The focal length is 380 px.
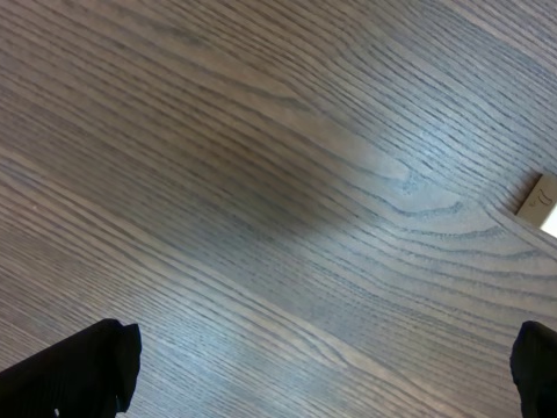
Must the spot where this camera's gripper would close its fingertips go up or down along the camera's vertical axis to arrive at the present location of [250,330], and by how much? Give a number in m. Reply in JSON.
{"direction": "down", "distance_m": 0.049}

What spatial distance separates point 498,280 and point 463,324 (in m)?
0.038

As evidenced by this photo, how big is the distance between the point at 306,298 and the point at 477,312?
0.116 meters

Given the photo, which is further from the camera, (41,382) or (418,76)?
(418,76)

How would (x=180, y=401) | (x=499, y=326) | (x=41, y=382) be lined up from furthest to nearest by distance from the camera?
(x=180, y=401), (x=499, y=326), (x=41, y=382)

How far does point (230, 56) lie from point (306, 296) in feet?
0.516

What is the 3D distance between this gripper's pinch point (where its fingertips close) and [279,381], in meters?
0.196

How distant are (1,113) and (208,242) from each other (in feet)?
0.481

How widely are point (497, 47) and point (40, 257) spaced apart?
31.5 cm

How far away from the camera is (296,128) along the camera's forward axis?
0.227 metres

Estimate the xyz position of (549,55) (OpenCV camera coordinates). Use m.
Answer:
(0.156, -0.089, 0.203)

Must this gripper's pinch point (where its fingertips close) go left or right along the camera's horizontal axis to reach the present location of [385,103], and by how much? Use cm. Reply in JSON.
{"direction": "right", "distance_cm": 5.6}

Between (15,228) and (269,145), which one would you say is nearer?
(269,145)

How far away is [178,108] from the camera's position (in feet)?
0.759

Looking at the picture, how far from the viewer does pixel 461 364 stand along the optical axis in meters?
0.253

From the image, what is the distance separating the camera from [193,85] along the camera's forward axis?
227mm

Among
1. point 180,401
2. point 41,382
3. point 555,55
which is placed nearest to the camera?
point 41,382

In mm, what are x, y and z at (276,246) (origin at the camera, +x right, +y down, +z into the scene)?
(-1, 24, 246)

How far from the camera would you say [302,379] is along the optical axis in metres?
0.267

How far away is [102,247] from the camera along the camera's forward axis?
25.7 cm

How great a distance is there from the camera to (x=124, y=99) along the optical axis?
0.233 metres

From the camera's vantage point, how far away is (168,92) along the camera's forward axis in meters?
0.230

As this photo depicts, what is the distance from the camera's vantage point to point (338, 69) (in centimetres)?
21.7

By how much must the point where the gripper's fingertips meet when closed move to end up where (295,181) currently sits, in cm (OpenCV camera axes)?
(0.3, -5.1, 14.0)

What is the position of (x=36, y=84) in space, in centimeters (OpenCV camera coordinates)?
(-14.4, -7.4, 23.7)

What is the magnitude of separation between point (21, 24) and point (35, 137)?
0.064m
